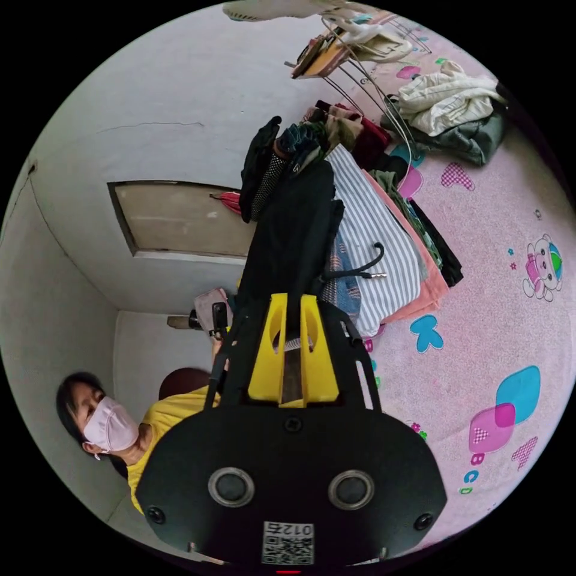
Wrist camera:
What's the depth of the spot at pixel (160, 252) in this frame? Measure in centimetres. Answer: Around 142.7 centimetres
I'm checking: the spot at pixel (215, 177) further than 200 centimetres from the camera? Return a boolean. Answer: False
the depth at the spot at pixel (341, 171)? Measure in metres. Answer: Around 0.258 metres
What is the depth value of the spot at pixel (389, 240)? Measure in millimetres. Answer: Around 220 millimetres
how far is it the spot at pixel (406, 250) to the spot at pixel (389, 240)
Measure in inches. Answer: Around 1.2 inches
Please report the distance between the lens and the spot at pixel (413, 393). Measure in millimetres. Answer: Around 359 millimetres
